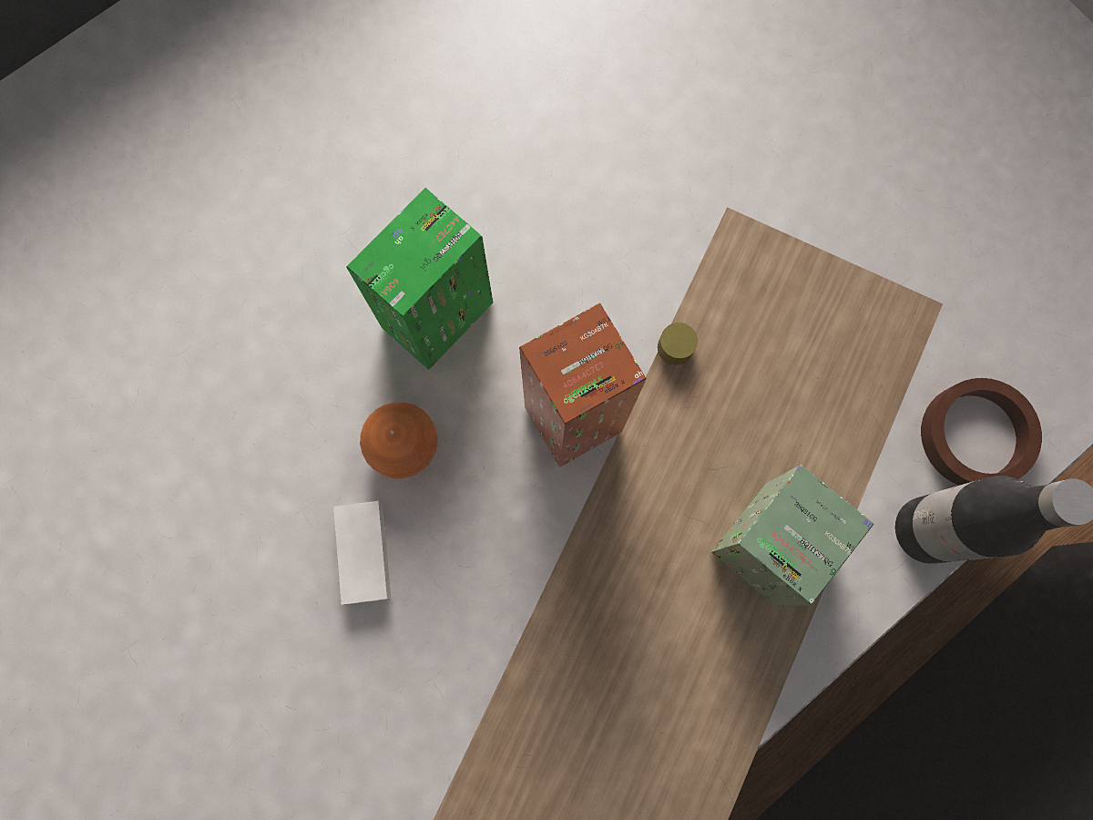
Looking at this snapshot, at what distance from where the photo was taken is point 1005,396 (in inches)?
32.29

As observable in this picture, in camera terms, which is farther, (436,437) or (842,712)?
(842,712)

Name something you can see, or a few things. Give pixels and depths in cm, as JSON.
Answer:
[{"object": "block", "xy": [362, 552], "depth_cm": 79.0}]

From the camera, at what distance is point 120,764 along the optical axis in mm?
774

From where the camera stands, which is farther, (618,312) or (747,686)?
(618,312)

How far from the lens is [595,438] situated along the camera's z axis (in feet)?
2.55

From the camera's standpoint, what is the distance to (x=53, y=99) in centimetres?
90.2

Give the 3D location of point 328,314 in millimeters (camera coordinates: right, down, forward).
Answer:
(-205, -89, 857)

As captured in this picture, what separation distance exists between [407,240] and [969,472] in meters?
0.52

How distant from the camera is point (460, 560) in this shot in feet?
2.66

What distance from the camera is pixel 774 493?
724 millimetres

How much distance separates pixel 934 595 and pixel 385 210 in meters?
1.33

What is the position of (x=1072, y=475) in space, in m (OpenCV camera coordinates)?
(1.018, 0.126, 1.765)

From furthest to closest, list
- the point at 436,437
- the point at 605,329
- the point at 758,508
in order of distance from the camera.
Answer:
1. the point at 436,437
2. the point at 758,508
3. the point at 605,329

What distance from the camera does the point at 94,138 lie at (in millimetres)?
894

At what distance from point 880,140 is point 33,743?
0.95 metres

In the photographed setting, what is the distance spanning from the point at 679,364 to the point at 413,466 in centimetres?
26.3

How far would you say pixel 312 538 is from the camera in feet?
2.67
